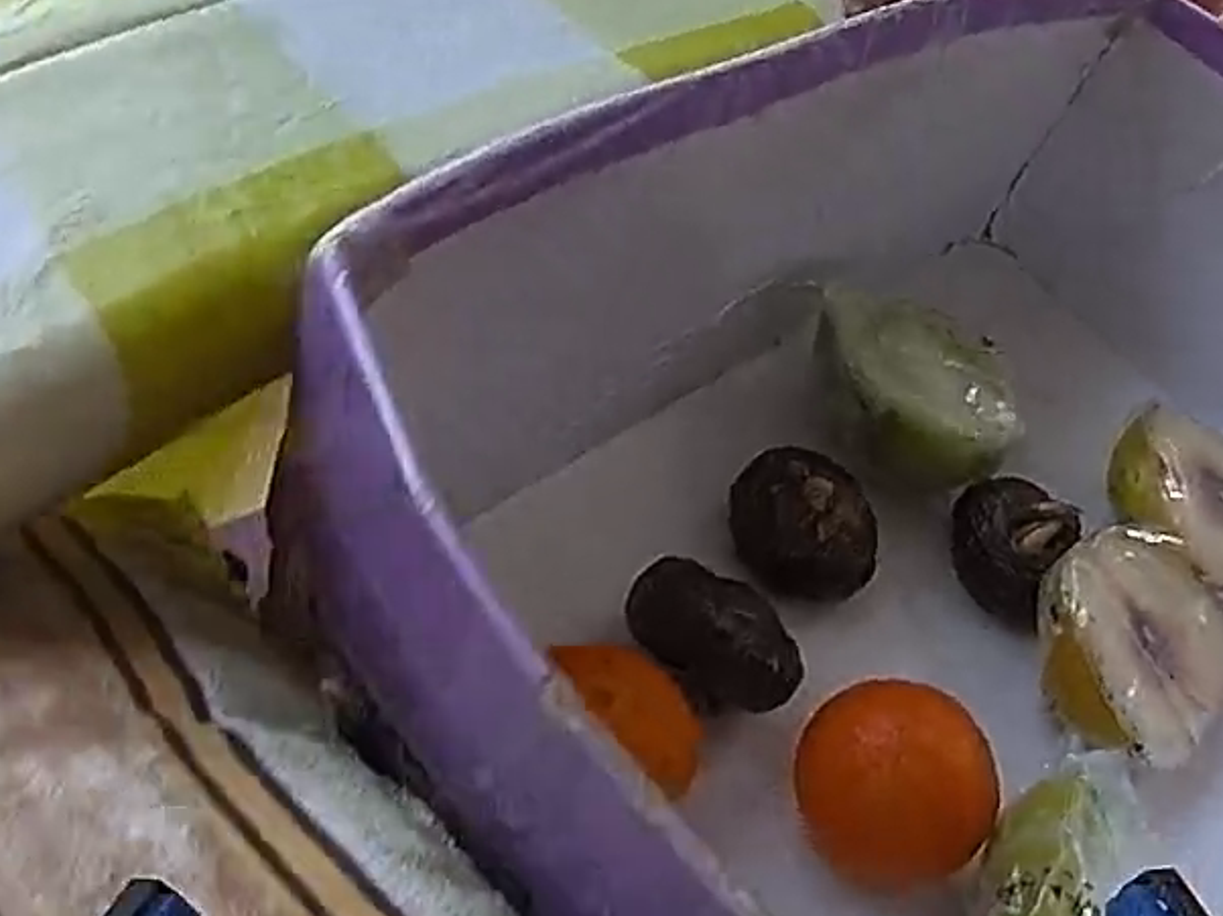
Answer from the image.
Sorting detections by x descending, would the plastic-wrapped half fruit located at x=1140, y=650 come before or after an object sitting exactly at the image centre? Before.
If x runs from the photo's left edge rightward, is the plastic-wrapped half fruit located at x=1140, y=650's x minus the dark round fruit located at x=803, y=522's x negative? No.
